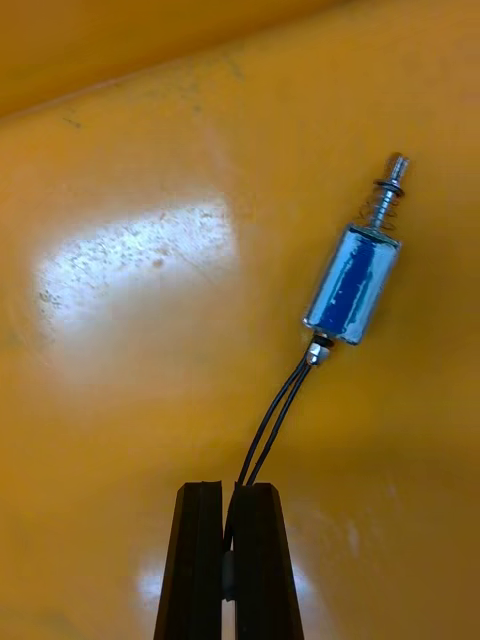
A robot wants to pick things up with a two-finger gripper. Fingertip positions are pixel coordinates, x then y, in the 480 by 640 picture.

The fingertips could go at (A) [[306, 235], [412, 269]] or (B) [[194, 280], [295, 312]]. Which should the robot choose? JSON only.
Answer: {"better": "A", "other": "finger_hits_object"}

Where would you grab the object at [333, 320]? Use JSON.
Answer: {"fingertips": [[276, 272], [404, 328]]}

